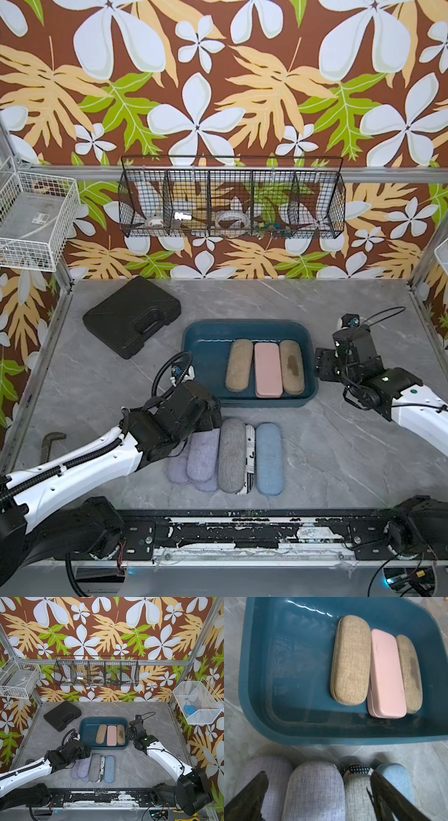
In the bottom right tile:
Along where the gripper points, the separation between its tips and the lavender case seen at (315, 790) is 1.0 cm.
Relative to my fingers, the pink case seen at (385, 674) is on my right.
Projected onto the approach axis, the distance from the fingertips to the pink case seen at (385, 674) comes to 17.0 cm.
Moving straight along its axis, the tool tip reaches the level of the grey case seen at (356, 796) after 1.9 cm.
The left-right offset of the lavender case seen at (315, 790) with respect to the end effector is 0.4 cm left.
For the TCP to aim directly at the grey case seen at (356, 796), the required in-plane correction is 4.1 cm right and 5.5 cm down.
From the wrist cam's viewpoint, getting the tool on the lavender case seen at (315, 790) means going down.
The up/down offset of the pink case seen at (385, 674) from the tool axis, in the tool frame, is 3.4 cm up.
